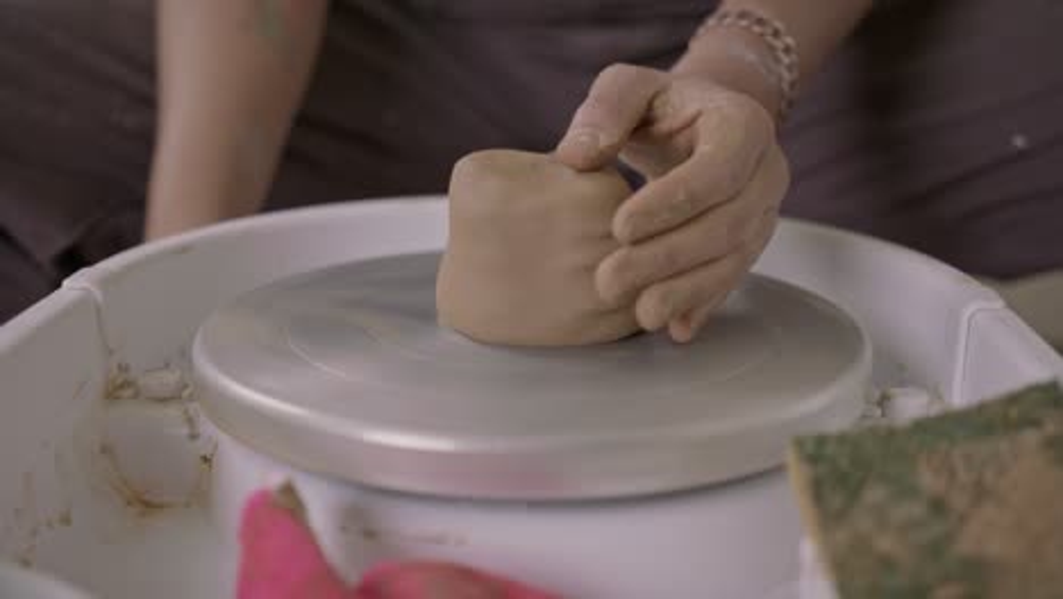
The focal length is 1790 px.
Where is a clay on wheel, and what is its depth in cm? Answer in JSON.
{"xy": [530, 252], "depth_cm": 73.5}
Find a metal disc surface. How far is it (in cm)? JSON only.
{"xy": [512, 400], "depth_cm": 71.2}
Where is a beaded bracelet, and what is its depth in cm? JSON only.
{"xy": [773, 41], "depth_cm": 94.3}
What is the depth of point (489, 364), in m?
0.74
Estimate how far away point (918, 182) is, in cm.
114.8
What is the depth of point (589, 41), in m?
1.15
